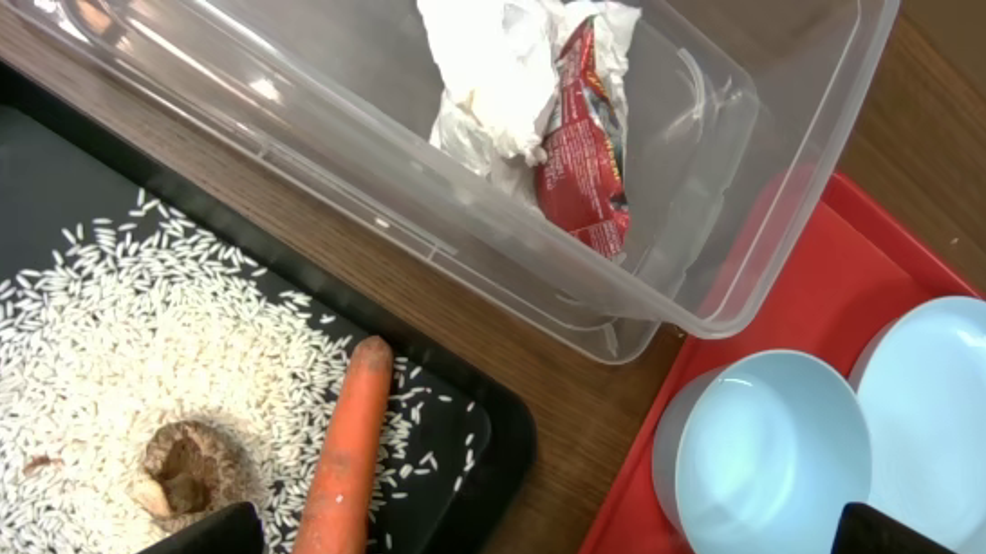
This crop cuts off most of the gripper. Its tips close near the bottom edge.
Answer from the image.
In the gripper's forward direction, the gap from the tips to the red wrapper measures 18.0 cm.
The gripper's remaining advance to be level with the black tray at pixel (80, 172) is 16.4 cm.
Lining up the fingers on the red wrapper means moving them 1.3 cm right and 1.0 cm up.
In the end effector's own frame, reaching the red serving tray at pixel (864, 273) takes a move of 19.7 cm right, 6.0 cm down and 27.6 cm forward.
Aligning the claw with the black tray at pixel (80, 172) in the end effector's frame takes 18.9 cm left and 2.6 cm up.
